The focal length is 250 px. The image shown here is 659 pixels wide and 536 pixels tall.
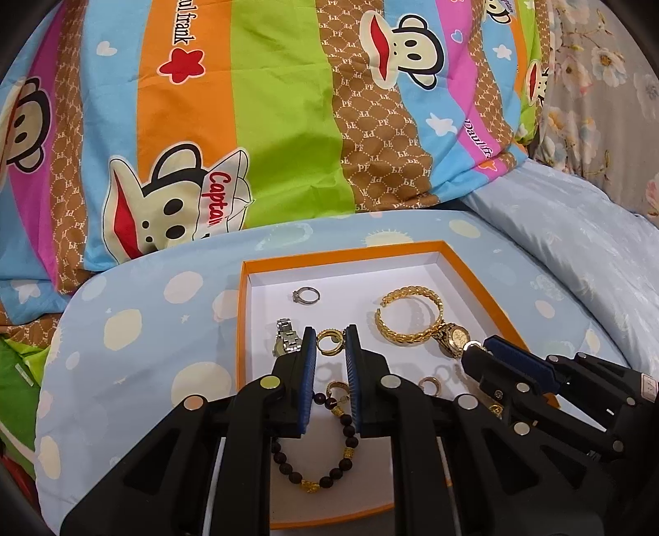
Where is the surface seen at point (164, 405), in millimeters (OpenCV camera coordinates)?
(-119, 100, 135)

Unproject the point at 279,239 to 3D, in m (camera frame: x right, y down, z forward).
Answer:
(-0.058, -0.033, 0.289)

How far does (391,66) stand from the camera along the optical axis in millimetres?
344

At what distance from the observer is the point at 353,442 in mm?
128

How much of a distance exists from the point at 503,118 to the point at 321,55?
497 millimetres

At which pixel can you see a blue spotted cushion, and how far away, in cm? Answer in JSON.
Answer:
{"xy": [136, 330], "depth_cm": 18.2}

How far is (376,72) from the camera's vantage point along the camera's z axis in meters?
0.336

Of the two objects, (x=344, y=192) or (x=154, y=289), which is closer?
(x=154, y=289)

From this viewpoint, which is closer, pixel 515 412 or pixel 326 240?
pixel 515 412

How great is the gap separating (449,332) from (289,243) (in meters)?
0.193

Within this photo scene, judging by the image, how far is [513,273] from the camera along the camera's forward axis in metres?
0.258

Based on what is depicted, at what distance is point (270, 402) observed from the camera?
0.072 m

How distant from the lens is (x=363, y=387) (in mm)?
78

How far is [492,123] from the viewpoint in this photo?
17.43 inches

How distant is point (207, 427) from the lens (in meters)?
0.061

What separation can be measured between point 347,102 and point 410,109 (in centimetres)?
11.8

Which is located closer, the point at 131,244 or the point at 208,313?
the point at 208,313

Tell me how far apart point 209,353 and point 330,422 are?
10.5cm
